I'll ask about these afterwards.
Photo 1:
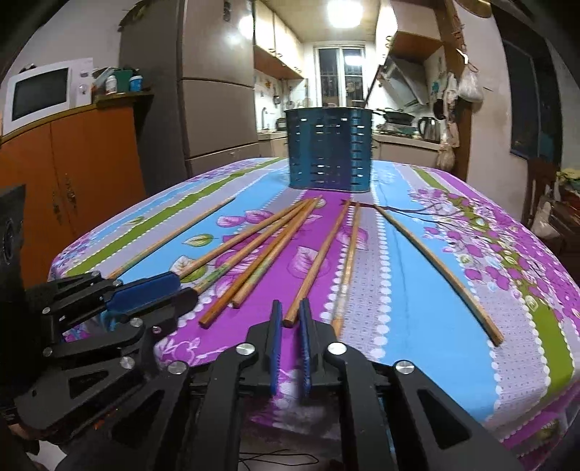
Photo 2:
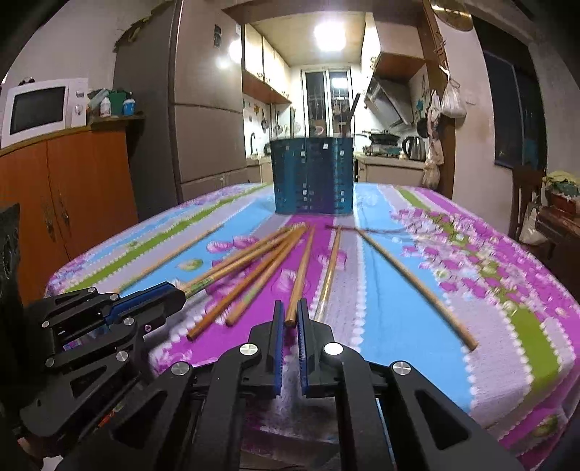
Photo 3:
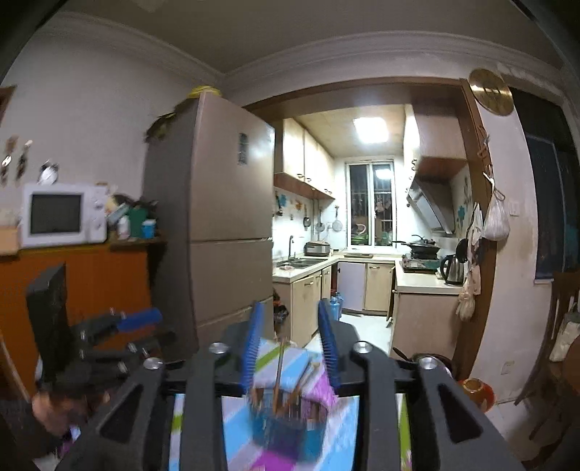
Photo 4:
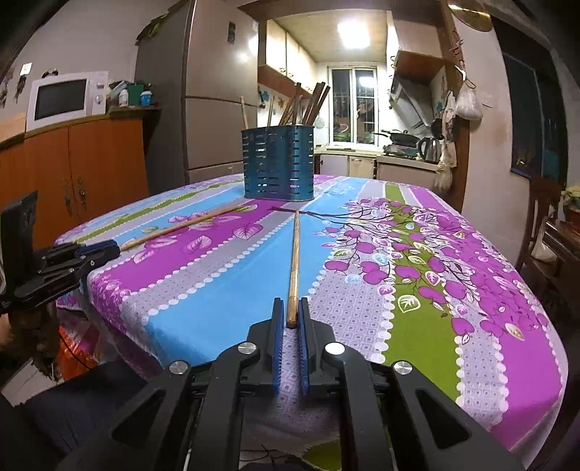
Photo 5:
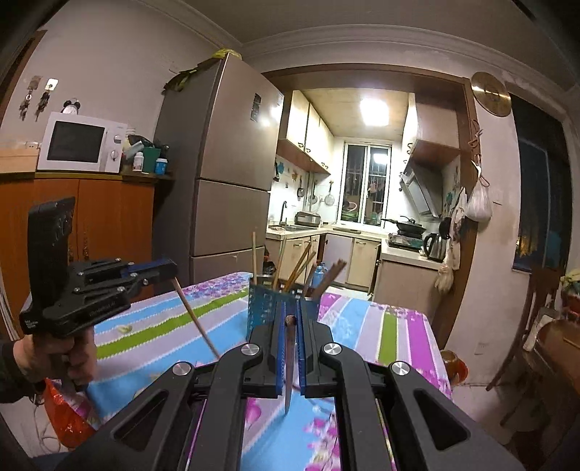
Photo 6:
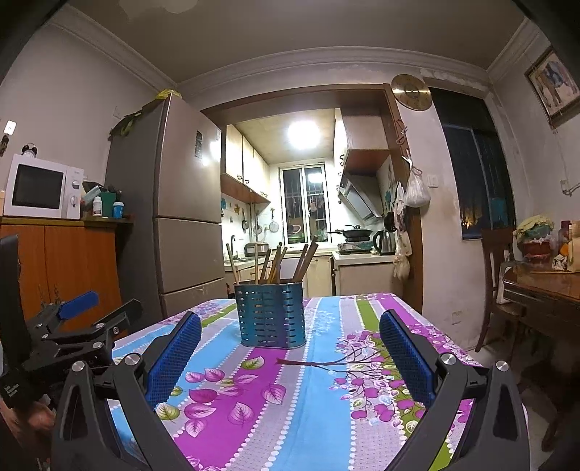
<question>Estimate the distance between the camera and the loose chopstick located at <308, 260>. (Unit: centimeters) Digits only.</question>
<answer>43.2</answer>
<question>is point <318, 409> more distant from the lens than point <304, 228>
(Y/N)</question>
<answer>N</answer>
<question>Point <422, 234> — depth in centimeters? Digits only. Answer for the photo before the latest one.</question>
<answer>191.3</answer>
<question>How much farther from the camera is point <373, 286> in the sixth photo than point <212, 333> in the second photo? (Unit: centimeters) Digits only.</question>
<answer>147.8</answer>
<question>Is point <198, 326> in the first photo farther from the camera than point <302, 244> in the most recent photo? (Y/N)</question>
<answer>N</answer>
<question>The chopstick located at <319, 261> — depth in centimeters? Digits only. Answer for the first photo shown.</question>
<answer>17.8</answer>
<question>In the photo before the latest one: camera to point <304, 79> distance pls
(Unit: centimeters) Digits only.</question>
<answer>138.5</answer>
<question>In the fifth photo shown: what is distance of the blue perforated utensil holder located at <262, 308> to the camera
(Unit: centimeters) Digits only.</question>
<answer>41.3</answer>
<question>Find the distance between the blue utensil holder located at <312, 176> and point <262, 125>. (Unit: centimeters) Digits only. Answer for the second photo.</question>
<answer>305.1</answer>
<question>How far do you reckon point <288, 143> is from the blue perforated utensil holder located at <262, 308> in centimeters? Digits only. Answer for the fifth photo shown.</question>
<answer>196.6</answer>
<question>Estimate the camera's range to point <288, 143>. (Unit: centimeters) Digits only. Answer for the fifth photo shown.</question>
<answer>202.4</answer>
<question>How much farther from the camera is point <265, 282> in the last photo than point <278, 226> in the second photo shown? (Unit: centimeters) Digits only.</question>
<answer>15.0</answer>
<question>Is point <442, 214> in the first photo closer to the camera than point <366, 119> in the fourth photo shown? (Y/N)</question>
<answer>Y</answer>
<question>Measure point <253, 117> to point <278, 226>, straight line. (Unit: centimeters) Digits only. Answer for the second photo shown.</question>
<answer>286.3</answer>
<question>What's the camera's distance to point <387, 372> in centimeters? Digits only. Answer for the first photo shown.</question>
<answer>6.7</answer>
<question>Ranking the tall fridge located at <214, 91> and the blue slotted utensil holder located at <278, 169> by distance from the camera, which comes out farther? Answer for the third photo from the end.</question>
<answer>tall fridge</answer>
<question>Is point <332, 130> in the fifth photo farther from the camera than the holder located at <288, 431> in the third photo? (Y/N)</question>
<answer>Y</answer>
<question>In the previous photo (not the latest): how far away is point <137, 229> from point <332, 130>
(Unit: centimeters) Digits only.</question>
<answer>309.8</answer>
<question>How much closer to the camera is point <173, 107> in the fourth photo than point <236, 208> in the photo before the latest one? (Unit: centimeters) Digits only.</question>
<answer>32.9</answer>
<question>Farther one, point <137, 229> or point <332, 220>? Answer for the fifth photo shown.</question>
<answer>point <332, 220></answer>
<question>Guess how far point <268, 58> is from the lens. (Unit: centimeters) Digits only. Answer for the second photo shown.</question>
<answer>187.0</answer>
